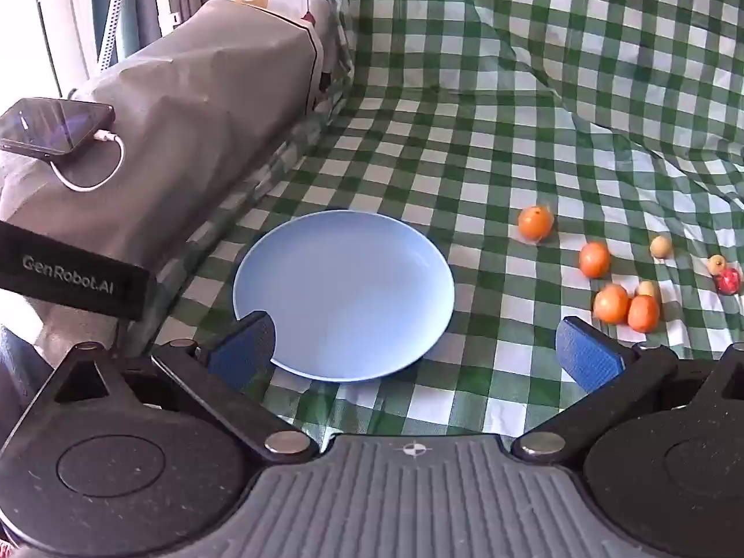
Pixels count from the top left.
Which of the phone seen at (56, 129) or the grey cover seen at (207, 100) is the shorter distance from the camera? The nearer one is the phone.
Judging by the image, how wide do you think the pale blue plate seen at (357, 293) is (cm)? Around 19.1 centimetres across.
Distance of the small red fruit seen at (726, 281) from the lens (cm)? Looks like 40.6 centimetres.
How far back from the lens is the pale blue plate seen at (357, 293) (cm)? Roughly 38.3 centimetres from the viewpoint.
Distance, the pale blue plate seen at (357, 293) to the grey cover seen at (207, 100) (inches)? They're about 10.0 inches apart.
